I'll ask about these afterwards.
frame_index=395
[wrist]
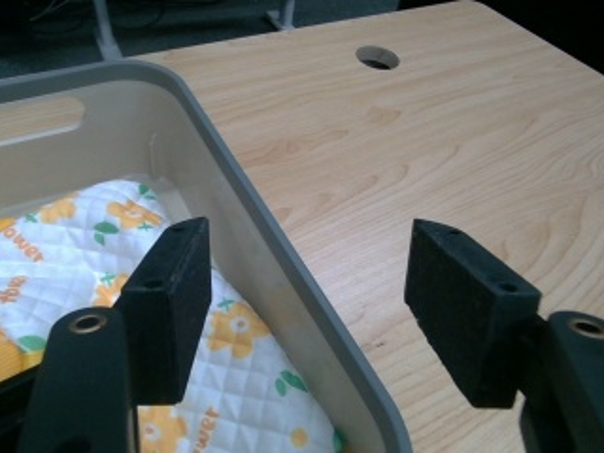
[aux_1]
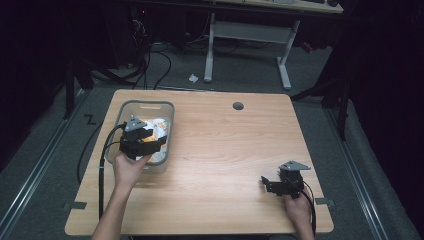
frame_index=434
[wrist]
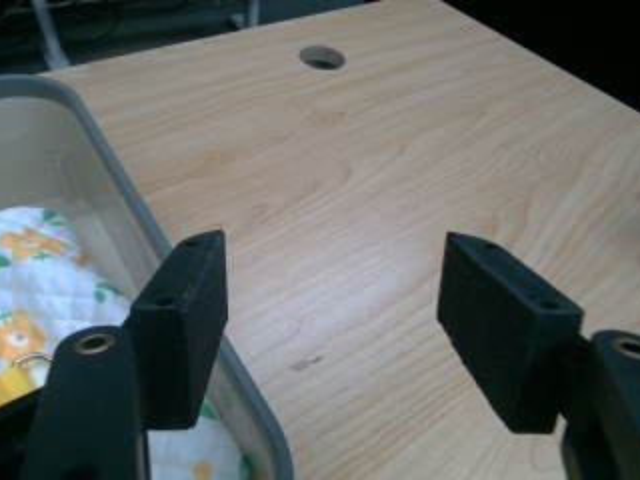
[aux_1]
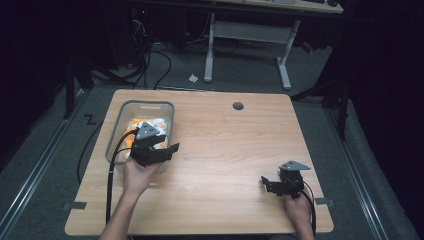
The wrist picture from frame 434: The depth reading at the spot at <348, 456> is 22 centimeters.
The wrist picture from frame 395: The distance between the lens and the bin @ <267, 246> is 18 centimeters.
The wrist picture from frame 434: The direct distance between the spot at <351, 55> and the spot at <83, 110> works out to 33 centimeters.
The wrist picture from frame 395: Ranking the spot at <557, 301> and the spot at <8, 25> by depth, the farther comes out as the spot at <8, 25>.
